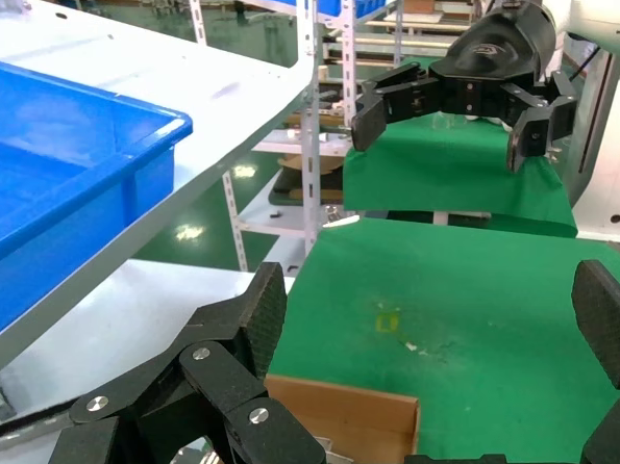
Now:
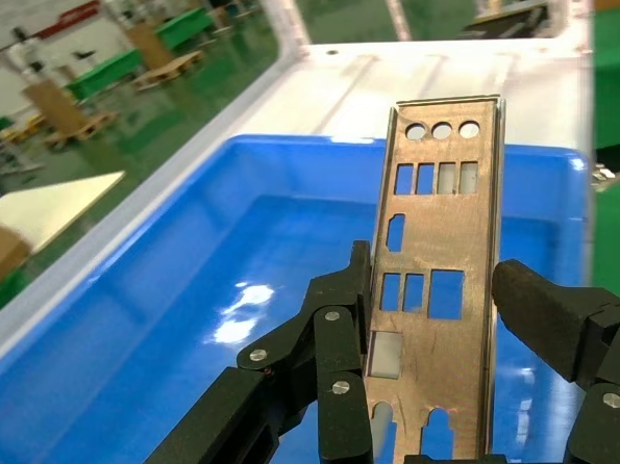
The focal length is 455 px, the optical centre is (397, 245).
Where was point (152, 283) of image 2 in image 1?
out of view
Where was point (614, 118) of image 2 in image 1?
[385, 185]
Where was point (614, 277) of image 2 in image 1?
[304, 301]
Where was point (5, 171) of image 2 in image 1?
out of view
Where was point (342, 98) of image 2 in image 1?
[38, 52]
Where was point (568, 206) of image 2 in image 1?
[128, 146]
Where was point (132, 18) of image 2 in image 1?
out of view
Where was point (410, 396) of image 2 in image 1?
out of view
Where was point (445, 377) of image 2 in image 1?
out of view
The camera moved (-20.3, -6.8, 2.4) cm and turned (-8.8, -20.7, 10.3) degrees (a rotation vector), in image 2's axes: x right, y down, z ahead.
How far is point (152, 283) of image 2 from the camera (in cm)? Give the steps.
Same point in image 1: out of view, so can't triangulate
Depth by eye ≈ 41.4 cm
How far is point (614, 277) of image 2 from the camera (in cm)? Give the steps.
Same point in image 1: (304, 301)
Lens distortion: small
Without the rotation = (304, 301) rotated by (8.8, 20.7, -10.3) degrees = (475, 231)
Shift in x = 475 - 614 = -139 px
Pixels from centre = 475 - 397 = 78 px
Depth = (focal length · move right - pixels from centre · move ahead) / shift = (455 · (-20.3) - 78 · 2.4) / (-139) = (-9236.5 - 187.2) / (-139) = -9423.7 / (-139) = 67.8 cm
